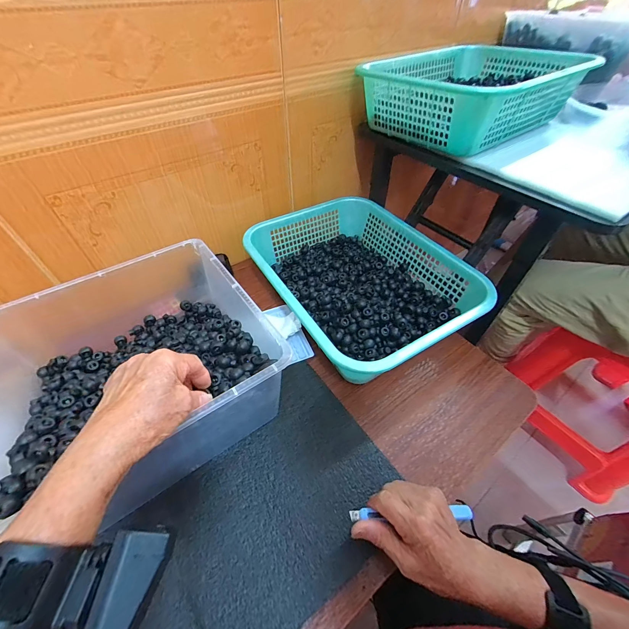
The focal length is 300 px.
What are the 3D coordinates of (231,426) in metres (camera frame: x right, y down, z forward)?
(-0.097, 0.131, 0.348)

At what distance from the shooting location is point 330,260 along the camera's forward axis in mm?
631

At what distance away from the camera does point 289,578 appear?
0.997 ft

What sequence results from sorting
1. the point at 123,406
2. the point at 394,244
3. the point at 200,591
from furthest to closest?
the point at 394,244, the point at 200,591, the point at 123,406

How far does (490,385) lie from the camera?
1.498ft

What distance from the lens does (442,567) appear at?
0.887 feet

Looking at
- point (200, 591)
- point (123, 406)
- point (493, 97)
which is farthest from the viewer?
point (493, 97)

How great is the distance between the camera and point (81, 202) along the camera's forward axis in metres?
0.43

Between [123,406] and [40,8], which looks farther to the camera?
[40,8]

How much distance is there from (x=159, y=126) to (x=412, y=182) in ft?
2.23

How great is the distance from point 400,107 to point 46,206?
1.844 feet

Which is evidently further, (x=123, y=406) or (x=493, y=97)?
(x=493, y=97)

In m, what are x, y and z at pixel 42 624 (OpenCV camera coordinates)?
(-0.136, 0.155, 0.148)

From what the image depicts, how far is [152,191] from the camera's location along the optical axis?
47.6cm

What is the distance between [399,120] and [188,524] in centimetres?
67.5

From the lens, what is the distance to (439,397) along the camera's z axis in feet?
1.49

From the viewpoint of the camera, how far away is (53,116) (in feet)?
1.18

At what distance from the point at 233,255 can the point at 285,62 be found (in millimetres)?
347

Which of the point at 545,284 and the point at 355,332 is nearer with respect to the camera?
the point at 355,332

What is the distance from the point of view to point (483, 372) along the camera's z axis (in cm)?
46.7

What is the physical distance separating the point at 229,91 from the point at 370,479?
590 mm

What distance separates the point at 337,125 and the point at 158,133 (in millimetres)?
345

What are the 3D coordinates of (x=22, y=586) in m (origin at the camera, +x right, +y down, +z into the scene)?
(-0.143, 0.133, 0.145)
